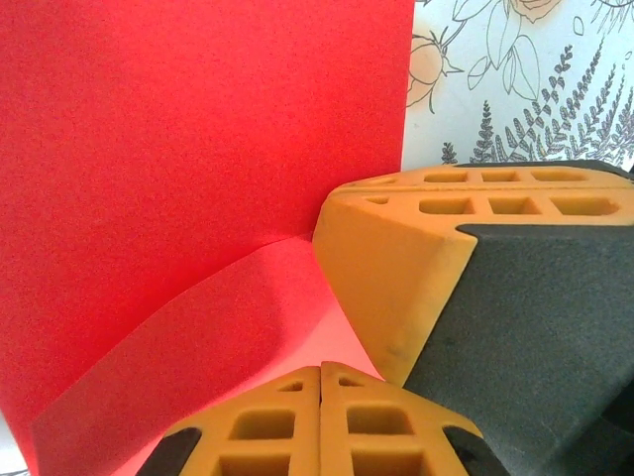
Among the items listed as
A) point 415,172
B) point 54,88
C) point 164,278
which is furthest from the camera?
point 415,172

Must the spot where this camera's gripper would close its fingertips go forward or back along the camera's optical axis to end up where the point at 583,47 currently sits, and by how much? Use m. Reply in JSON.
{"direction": "forward", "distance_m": 0.044}

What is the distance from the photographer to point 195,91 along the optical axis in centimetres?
7.0

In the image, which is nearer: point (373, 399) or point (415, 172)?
point (373, 399)

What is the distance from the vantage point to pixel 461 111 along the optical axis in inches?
4.46

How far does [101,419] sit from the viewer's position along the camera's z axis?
7.9cm

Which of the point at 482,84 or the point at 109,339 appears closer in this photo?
the point at 109,339

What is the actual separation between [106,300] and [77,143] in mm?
30

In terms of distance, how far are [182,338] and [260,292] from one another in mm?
20

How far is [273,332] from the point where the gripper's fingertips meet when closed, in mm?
17

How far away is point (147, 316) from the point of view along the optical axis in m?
0.08

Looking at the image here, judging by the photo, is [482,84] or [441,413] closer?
[441,413]

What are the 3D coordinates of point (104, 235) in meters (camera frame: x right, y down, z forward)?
(-0.038, 0.000, 0.070)

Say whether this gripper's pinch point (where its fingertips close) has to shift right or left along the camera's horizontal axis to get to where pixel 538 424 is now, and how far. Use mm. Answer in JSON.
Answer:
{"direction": "right", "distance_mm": 39}

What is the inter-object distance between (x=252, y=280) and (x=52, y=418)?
4.7cm

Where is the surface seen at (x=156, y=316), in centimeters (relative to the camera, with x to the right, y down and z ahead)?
(-3.2, 1.6, 8.0)

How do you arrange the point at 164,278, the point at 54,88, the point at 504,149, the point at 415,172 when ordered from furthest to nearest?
the point at 504,149 → the point at 415,172 → the point at 164,278 → the point at 54,88

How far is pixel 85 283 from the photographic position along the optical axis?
71 mm

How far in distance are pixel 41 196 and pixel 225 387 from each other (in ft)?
0.19

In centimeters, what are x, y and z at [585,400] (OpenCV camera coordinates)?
(4.6, 2.7, 6.5)

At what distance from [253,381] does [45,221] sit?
5.9cm

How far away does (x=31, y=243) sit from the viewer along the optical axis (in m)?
0.06

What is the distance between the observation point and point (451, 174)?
0.10m

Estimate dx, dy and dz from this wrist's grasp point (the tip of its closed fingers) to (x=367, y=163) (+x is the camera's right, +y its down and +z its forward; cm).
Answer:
(1.2, -5.4, 0.6)

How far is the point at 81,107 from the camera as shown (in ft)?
0.20

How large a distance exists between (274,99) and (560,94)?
4.60 inches

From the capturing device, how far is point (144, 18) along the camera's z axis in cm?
6.2
